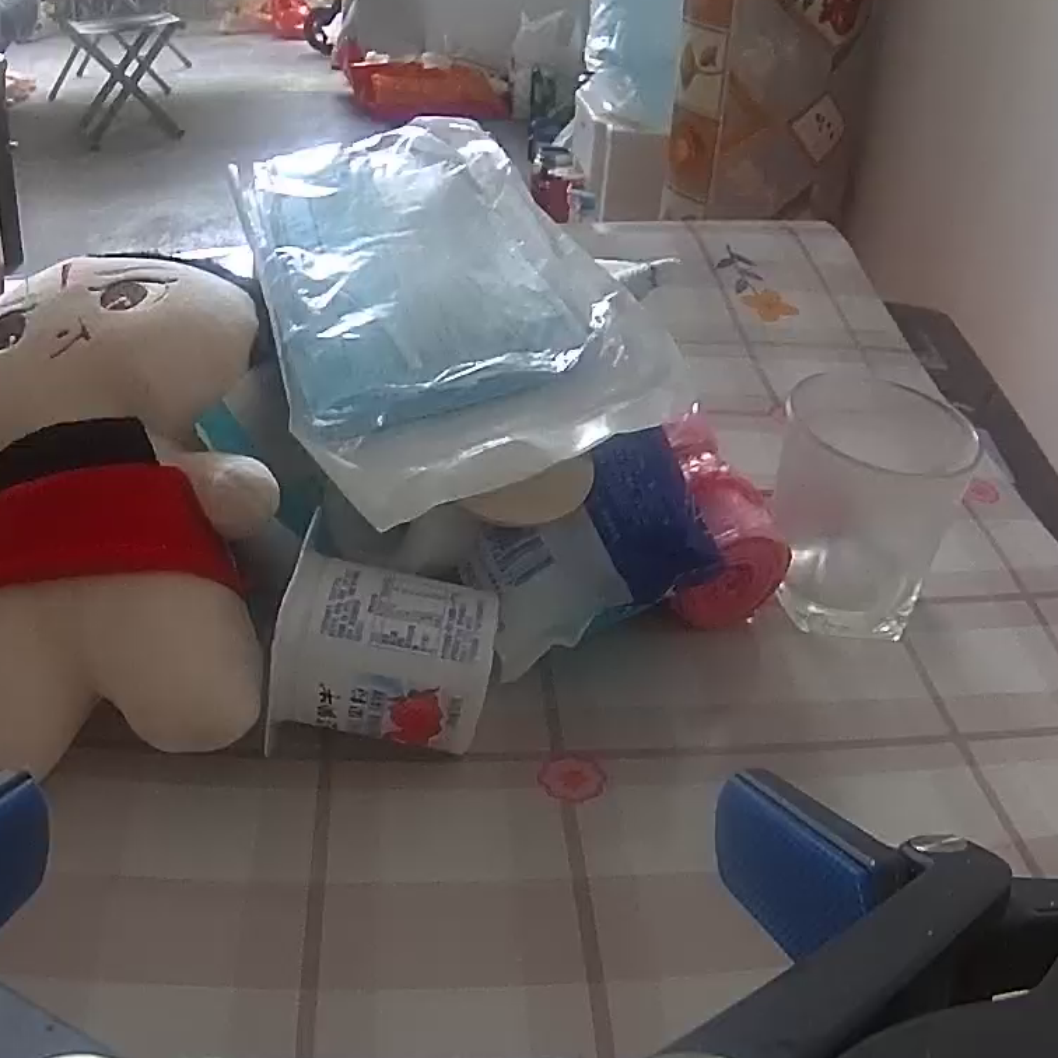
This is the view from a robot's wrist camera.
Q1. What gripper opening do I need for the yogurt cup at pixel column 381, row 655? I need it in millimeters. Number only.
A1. 60

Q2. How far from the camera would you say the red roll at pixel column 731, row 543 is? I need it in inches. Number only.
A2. 13.4

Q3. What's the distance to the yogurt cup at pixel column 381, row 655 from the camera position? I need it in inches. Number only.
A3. 11.3

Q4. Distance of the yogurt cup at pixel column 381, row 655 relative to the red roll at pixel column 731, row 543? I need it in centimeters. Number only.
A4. 13.3

